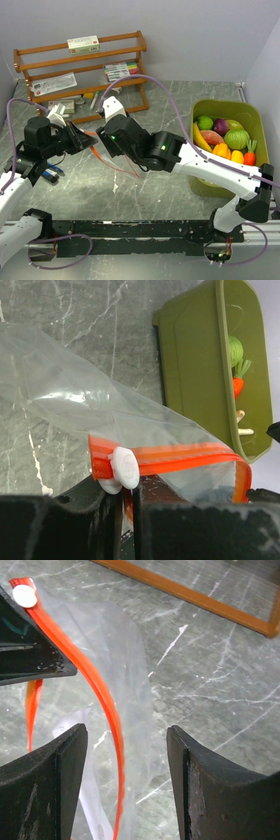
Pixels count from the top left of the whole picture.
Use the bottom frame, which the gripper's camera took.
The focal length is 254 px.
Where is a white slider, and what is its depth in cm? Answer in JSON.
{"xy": [24, 595], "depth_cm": 16.2}
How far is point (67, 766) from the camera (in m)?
0.103
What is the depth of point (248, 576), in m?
0.499
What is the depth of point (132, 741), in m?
0.422
